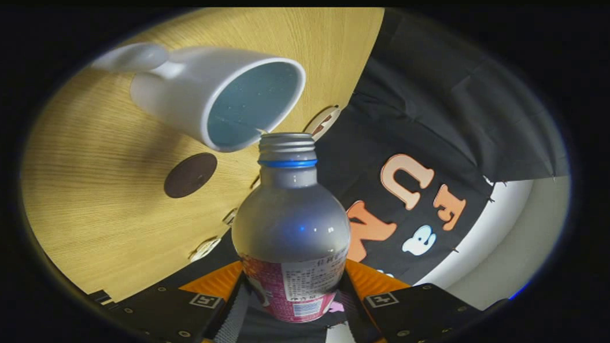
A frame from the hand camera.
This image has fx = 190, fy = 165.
When the silver bottle near (290,225) and the point at (145,242) are compared by camera distance, the farther is the point at (145,242).
Of the pair the point at (380,171) and the point at (189,162), the one farther out is the point at (380,171).
The distance between the lens and the dark round coaster near (190,174) is 27.2 cm.
